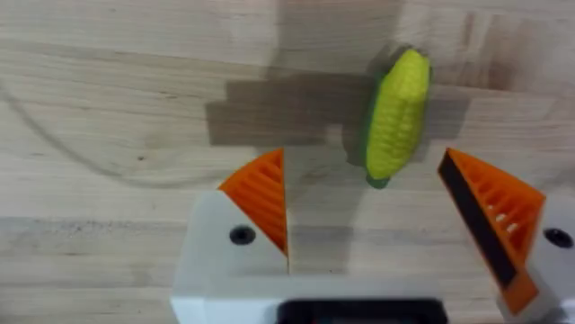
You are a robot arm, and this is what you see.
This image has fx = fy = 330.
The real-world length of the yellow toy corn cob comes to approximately 9.3 centimetres.
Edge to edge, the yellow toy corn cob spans 3.2 centimetres.
